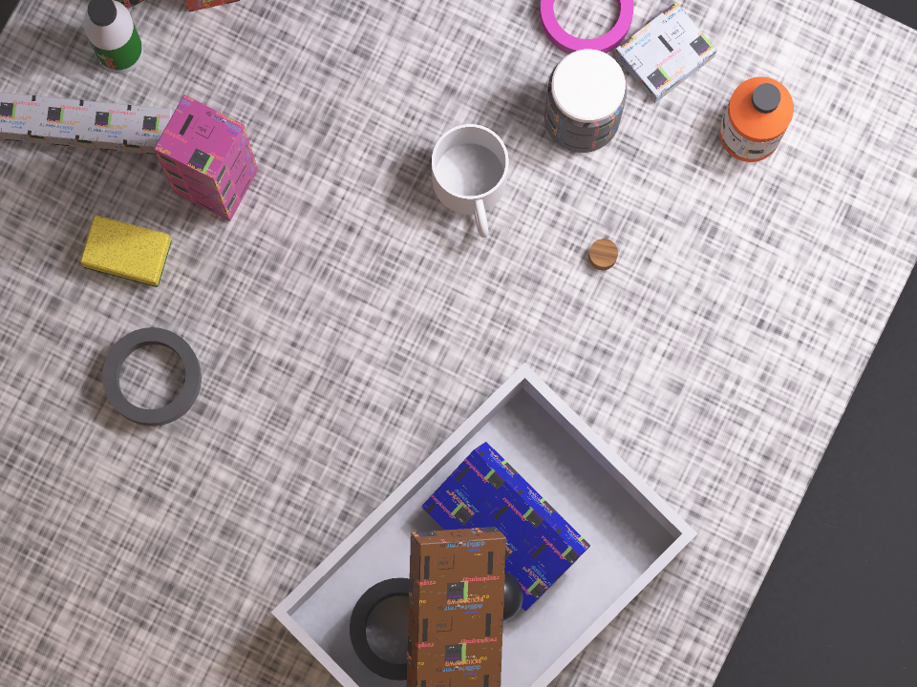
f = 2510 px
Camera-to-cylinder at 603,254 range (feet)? 9.1 feet
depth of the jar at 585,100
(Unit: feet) 8.8 feet
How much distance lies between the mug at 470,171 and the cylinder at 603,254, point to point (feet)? 0.6 feet
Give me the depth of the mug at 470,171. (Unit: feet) 9.2 feet
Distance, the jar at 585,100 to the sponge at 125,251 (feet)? 1.7 feet
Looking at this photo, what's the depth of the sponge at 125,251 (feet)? 9.1 feet
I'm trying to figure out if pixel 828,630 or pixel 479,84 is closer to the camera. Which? Pixel 479,84
